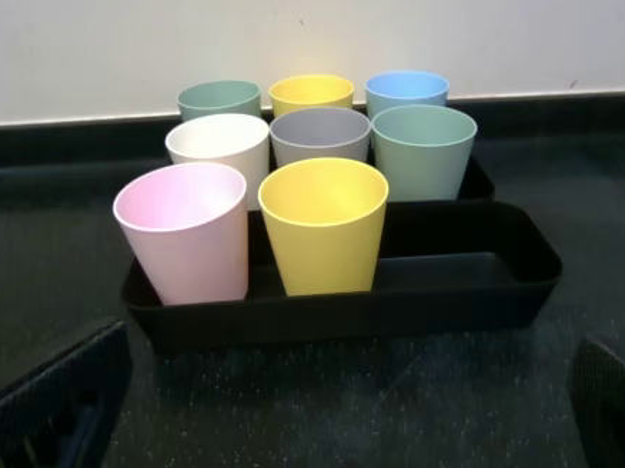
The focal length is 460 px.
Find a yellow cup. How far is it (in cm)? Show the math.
Location: (324, 194)
Endpoints: (323, 159), (323, 293)
Size in pixels = 293 - 159 = 134 px
Real size: about 8.5 cm
Distance from the camera = focal length * real size / size in pixels = 460 * 8.5 / 134 = 29.2 cm
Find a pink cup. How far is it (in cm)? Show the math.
Location: (181, 204)
Endpoints: (177, 165), (186, 303)
Size in pixels = sqrt((186 - 177)^2 + (303 - 165)^2) = 138 px
Real size: about 8.9 cm
Distance from the camera = focal length * real size / size in pixels = 460 * 8.9 / 138 = 29.7 cm
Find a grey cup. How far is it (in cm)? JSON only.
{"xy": [317, 131], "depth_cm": 37.8}
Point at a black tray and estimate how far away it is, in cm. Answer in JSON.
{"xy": [470, 261], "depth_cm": 34.2}
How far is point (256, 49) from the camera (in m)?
0.468
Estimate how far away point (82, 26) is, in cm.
45.0
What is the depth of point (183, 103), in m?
0.418
